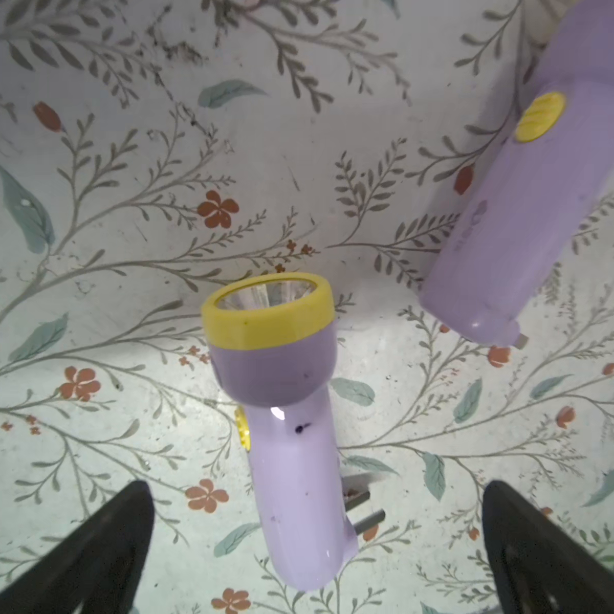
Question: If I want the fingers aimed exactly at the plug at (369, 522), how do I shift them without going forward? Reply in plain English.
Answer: You point straight at the plug at (369, 522) after moving 2.4 centimeters right and 8.4 centimeters down.

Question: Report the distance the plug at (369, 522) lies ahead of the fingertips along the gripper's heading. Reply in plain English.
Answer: Ignoring sideways offset, the plug at (369, 522) is ahead of the fingertips along the approach axis by 4.7 centimeters.

